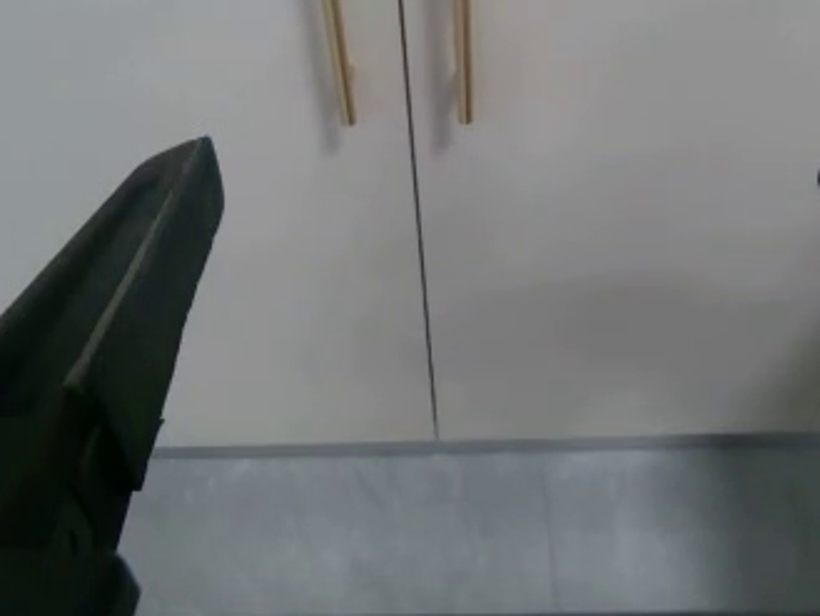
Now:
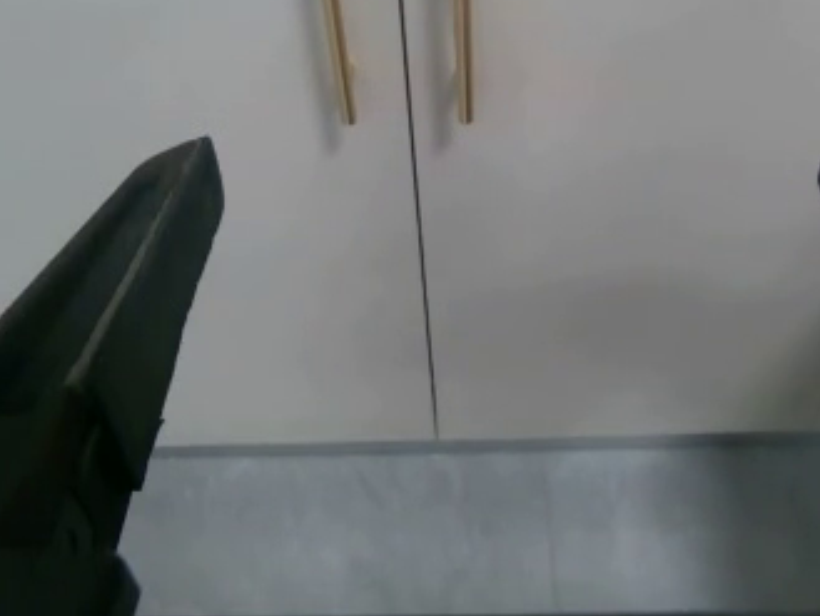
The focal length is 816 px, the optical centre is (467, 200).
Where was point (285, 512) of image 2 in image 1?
[285, 513]
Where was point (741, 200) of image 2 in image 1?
[740, 201]
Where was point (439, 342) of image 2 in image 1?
[439, 343]
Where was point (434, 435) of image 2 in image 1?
[435, 436]
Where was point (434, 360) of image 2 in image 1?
[434, 361]
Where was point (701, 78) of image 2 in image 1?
[700, 79]
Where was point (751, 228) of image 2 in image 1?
[750, 228]
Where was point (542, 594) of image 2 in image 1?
[541, 595]
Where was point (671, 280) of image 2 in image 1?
[670, 281]
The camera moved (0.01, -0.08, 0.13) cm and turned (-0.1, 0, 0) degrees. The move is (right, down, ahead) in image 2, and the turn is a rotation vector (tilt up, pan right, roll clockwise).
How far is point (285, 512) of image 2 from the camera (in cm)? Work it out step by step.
Match in image 1: (285, 513)
Lens distortion: small
Corrected for the turn = (285, 513) rotated by (0.1, 0, 0) degrees = (285, 511)
Shift in y = 511 - 512 = -1 px, too small to triangulate
Depth ≈ 97.4 cm
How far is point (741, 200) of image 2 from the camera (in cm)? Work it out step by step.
Match in image 1: (740, 201)
Lens distortion: small
Corrected for the turn = (740, 201) rotated by (0.1, 0, 0) degrees = (740, 200)
Shift in x = 740 - 741 = -1 px, too small to triangulate
Depth ≈ 67.1 cm
